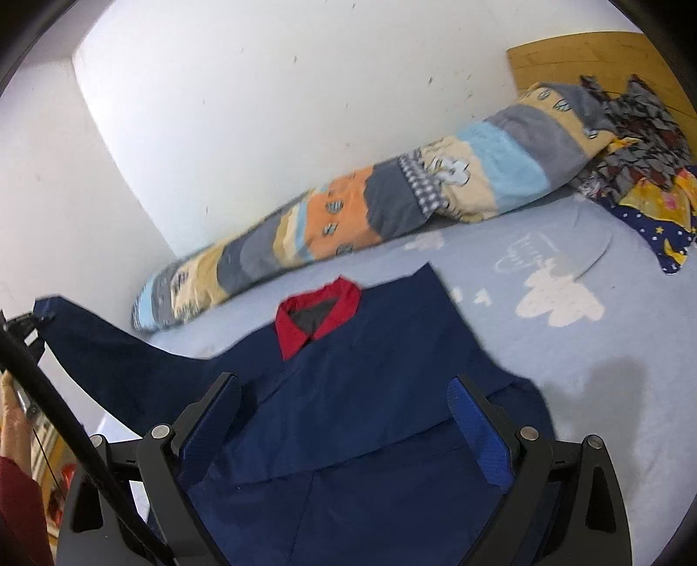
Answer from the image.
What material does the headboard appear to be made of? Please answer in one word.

Wood

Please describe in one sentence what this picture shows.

A navy garment with a red collar is spread out on a bed with a light blue sheet, with a rolled multicoloured quilt along the wall behind it and gripper fingers in the foreground.

distance camera the rolled patchwork quilt at (392, 200)
(Unit: millimetres) Return JSON.

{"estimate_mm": 534}

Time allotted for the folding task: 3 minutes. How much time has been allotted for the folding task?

3 minutes

When you look at this photo, can you tell me which of the two, the red-collared navy shirt at (349, 392) or the surface at (245, 246), is positioned farther away from the camera that took it? Return JSON.

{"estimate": "surface at (245, 246)"}

what's the real distance the bed at (566, 348) to the surface at (245, 246)
(Unit: millimetres) Return JSON.

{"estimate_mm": 749}

Find the distance between the bed at (566, 348) and the camera. (Unit: millimetres) Return JSON.

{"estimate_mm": 224}

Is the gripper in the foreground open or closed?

It is open.

